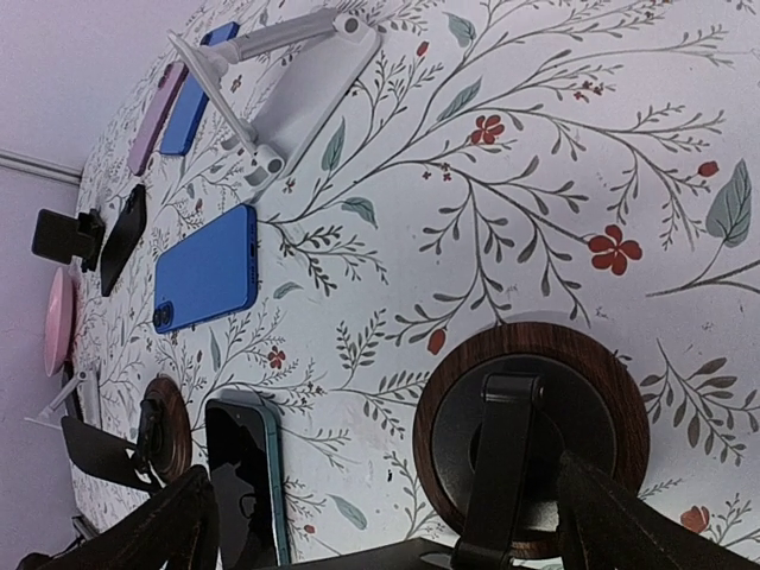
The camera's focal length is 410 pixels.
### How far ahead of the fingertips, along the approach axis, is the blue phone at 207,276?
182 millimeters more.

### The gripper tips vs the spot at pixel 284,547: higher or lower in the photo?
In the photo, the gripper tips appear higher than the spot at pixel 284,547.

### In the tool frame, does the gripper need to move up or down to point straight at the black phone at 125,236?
You'd move down.

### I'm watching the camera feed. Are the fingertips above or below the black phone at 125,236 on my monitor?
The fingertips appear below the black phone at 125,236 in the picture.

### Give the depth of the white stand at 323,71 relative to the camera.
That's 224 millimeters.

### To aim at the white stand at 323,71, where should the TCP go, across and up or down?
That's 36 millimeters left and 109 millimeters up.

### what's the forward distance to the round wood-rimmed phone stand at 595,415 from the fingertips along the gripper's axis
About 24 millimeters.

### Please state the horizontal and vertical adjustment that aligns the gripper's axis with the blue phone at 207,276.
You'd move 123 millimeters left and 22 millimeters down.

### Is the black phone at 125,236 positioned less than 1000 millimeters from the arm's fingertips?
yes

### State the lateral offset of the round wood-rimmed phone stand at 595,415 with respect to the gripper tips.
That's 69 millimeters right.

